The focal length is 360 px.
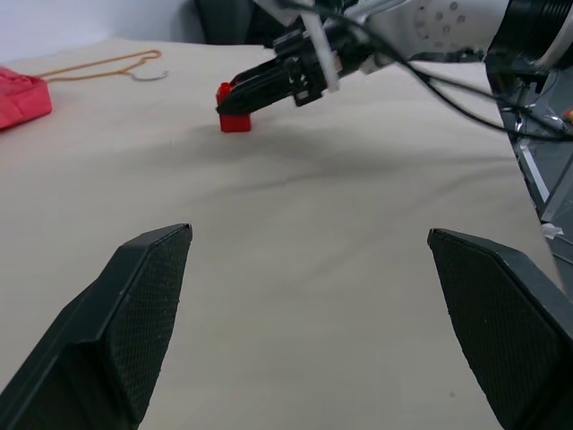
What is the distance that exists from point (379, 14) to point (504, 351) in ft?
0.973

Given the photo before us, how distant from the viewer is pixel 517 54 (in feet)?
0.962

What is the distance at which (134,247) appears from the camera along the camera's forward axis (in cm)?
7.5

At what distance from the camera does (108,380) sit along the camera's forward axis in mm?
60

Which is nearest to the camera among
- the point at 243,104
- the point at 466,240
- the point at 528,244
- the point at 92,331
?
the point at 92,331

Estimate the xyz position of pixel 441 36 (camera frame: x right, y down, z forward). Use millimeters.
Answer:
(131, -152, 295)

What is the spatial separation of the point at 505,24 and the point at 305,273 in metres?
0.256

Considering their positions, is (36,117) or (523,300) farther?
(36,117)

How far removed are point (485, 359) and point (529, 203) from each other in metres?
0.266

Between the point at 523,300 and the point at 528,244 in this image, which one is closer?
the point at 523,300

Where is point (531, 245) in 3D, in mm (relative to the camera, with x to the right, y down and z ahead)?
(170, 20, 243)

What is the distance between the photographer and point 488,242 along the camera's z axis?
0.082 m

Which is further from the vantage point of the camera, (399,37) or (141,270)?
(399,37)

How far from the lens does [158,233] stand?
0.088 metres

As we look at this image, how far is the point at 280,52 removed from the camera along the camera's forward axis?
31.8 centimetres

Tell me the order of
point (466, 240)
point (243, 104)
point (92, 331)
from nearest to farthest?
1. point (92, 331)
2. point (466, 240)
3. point (243, 104)

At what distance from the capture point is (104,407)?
0.200ft

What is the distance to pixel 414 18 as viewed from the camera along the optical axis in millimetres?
290

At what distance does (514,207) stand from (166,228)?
28.4 centimetres

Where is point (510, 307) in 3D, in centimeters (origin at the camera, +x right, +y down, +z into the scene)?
(4.3, 1.8, 6.7)

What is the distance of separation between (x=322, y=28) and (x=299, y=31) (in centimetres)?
2.4

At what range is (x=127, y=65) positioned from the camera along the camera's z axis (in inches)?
25.57
